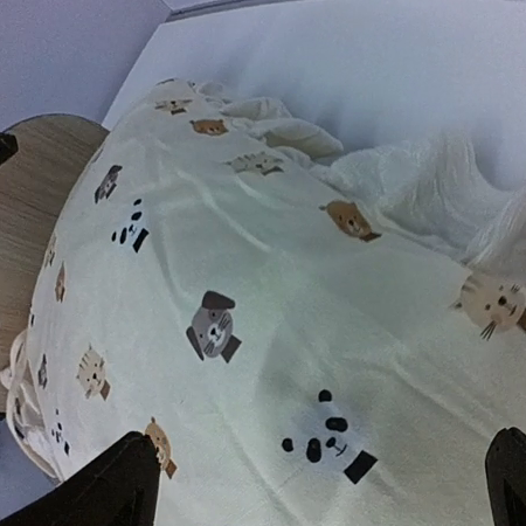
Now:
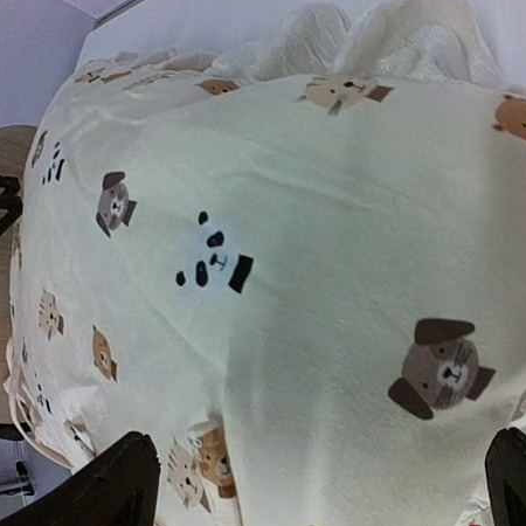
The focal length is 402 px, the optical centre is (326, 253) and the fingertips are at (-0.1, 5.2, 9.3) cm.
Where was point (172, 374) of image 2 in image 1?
[250, 515]
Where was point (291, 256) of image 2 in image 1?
[416, 469]
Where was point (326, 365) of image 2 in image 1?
out of view
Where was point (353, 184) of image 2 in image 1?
[490, 417]
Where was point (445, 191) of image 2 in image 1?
out of view
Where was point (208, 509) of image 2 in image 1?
out of view
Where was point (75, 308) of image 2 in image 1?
[130, 387]
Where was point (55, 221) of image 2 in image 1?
[123, 292]
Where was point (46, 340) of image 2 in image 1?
[82, 395]
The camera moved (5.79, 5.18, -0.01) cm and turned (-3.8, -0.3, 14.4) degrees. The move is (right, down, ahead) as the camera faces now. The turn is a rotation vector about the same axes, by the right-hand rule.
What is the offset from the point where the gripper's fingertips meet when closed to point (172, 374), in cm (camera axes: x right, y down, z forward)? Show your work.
Match in image 1: (250, 515)
Lens distortion: too large to triangulate
Estimated depth: about 14.8 cm
Right of the camera: about -6.2 cm
Down from the camera: about 4.9 cm
Offset = (right, down, depth) - fingertips = (-6.2, 4.9, 14.8) - (-0.1, 5.2, 9.3) = (-6.1, -0.3, 5.5) cm
Is that point where the fingertips would close? no
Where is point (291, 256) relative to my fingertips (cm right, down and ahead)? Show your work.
Match in image 1: (416, 469)
Lens distortion: too large to triangulate
Estimated depth: about 12.4 cm
Right of the camera = (x - centre x) * depth / focal length = (291 - 326) * 12.4 / 402 = -1.1 cm
Down from the camera = (y - centre y) * depth / focal length = (256 - 253) * 12.4 / 402 = 0.1 cm
Offset = (right, down, depth) - fingertips = (-1.1, 0.1, 12.4) - (-0.1, 5.2, 9.3) = (-1.0, -5.1, 3.1) cm
Is that point where the fingertips would close? no
